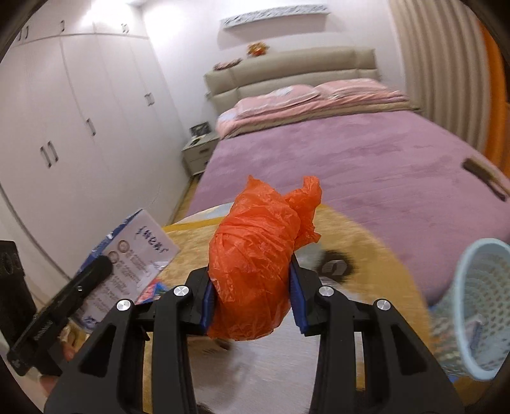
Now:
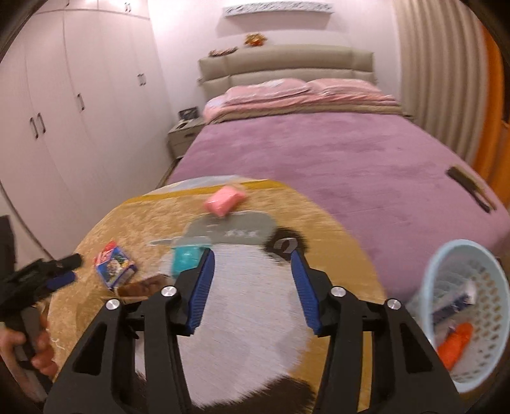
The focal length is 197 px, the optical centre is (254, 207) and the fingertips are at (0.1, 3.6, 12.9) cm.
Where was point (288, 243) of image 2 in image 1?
[336, 266]
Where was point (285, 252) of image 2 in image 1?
[334, 274]
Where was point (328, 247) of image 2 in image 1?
[373, 265]
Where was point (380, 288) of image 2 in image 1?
[421, 299]
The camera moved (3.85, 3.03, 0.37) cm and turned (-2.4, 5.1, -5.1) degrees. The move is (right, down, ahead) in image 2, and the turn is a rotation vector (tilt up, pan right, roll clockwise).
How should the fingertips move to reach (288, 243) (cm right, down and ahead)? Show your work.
In image 1: (336, 266)
Lens distortion: too large to triangulate
Depth: about 24.3 cm
Right of the camera: about 4.2 cm
Down from the camera: about 4.6 cm
From the fingertips = (right, down, depth) - fingertips = (4.2, 4.6, 24.3) - (0.1, 3.6, 12.9) = (4.1, 1.0, 11.4) cm
Between the fingers? no
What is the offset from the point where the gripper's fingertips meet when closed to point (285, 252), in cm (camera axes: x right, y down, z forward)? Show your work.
In image 1: (334, 274)
Lens distortion: too large to triangulate
Depth: about 23.4 cm
Right of the camera: about 3.8 cm
Down from the camera: about 5.6 cm
From the fingertips = (right, down, depth) - fingertips = (3.8, 5.6, 23.4) - (0.1, 3.6, 12.9) = (3.7, 2.0, 10.5) cm
Between the fingers? no
